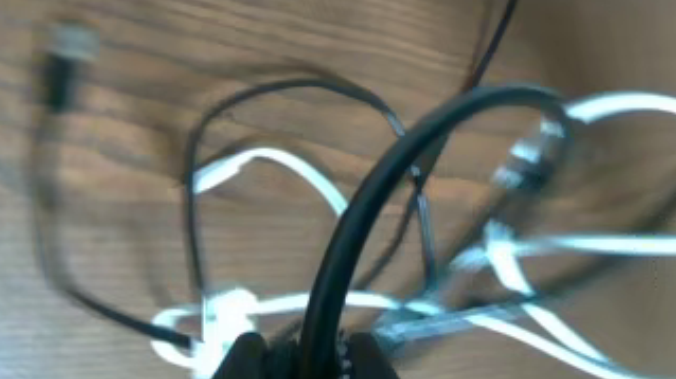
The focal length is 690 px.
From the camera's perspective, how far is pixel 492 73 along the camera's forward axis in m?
0.396

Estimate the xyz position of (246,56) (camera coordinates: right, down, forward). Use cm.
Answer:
(-4.1, -6.0, 30.3)

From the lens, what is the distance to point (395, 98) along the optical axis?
0.355 metres

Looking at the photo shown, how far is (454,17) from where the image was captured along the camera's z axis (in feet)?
1.226

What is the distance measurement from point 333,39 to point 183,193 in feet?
0.344

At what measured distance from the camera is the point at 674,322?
530 mm

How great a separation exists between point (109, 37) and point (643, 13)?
14.72 inches

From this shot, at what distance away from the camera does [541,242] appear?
1.421ft

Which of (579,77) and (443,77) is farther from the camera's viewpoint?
(579,77)

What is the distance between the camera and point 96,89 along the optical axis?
266 mm

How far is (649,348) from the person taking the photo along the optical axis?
512 mm

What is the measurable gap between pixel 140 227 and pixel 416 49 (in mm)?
170

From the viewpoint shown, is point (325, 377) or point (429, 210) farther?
point (429, 210)

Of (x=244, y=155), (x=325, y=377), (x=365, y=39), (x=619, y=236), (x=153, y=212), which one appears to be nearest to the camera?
(x=325, y=377)

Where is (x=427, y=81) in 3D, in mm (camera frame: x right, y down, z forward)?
(47, -58, 368)

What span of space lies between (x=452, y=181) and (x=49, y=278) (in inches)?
8.46

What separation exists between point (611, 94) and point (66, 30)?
1.155ft

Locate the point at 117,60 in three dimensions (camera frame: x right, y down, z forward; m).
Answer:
(-0.089, -0.052, 0.270)

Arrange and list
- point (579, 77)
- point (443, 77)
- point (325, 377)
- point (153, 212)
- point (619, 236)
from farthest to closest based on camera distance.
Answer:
point (619, 236), point (579, 77), point (443, 77), point (153, 212), point (325, 377)

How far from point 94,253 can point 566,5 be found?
31.9 cm

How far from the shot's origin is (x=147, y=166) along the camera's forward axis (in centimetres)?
28.2

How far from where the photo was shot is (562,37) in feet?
1.404
